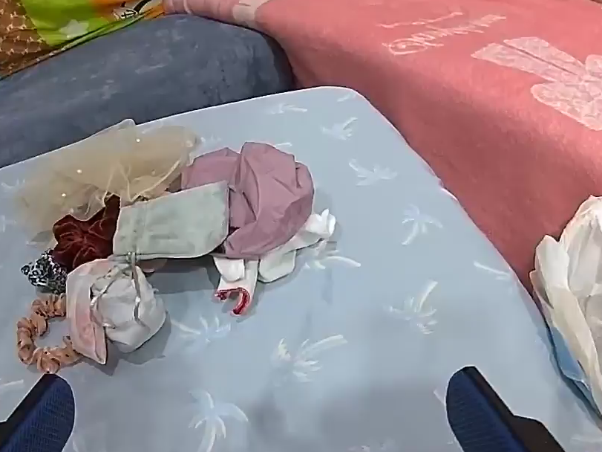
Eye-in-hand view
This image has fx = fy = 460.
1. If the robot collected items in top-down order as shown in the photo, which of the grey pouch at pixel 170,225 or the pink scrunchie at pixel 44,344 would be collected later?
the pink scrunchie
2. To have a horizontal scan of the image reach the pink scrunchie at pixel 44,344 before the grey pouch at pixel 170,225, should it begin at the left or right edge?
left
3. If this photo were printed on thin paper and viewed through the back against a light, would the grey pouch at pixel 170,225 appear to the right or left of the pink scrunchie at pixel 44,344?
left
